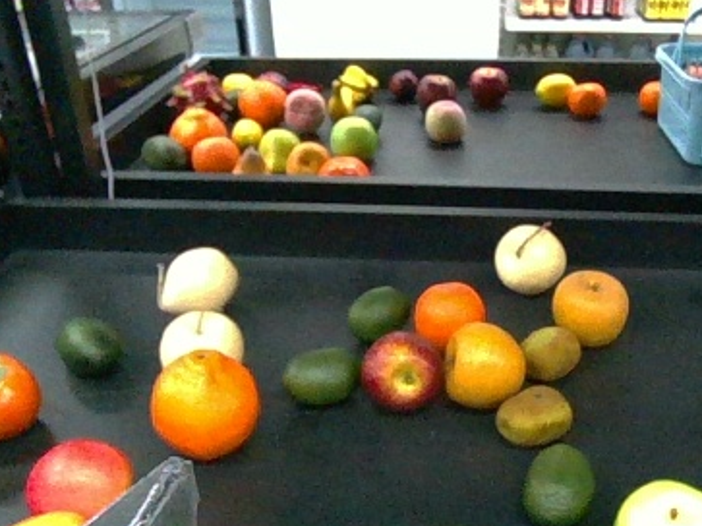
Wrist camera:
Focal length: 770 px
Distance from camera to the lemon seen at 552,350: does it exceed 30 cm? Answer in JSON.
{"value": true}
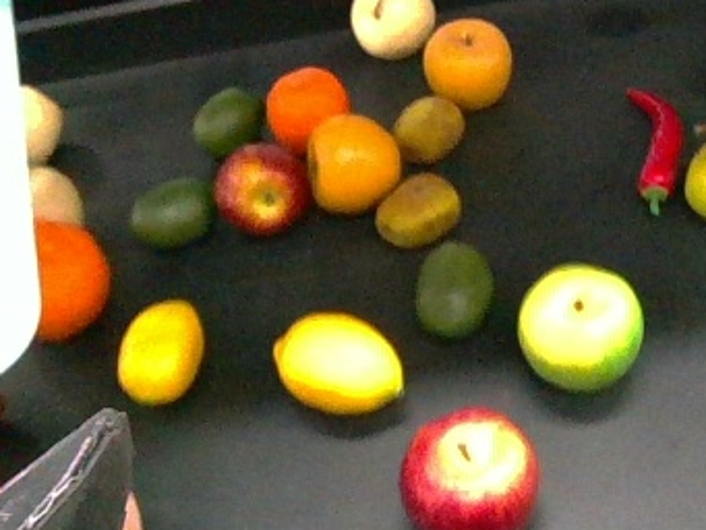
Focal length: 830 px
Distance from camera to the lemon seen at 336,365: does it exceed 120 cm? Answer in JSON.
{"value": false}
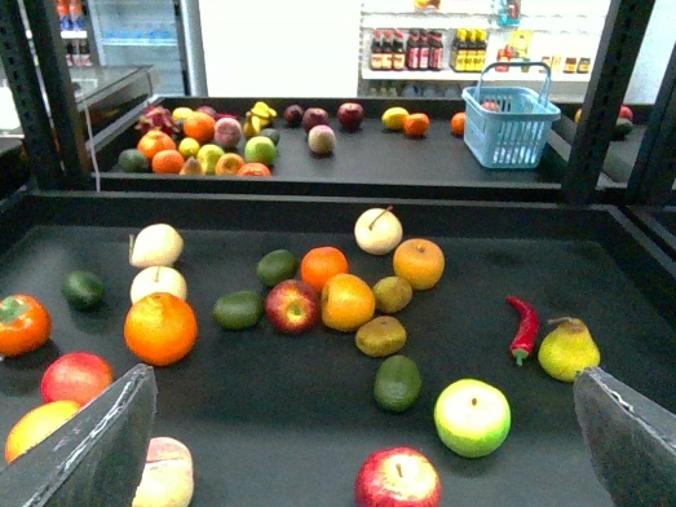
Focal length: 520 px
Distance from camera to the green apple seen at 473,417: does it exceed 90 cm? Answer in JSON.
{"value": false}
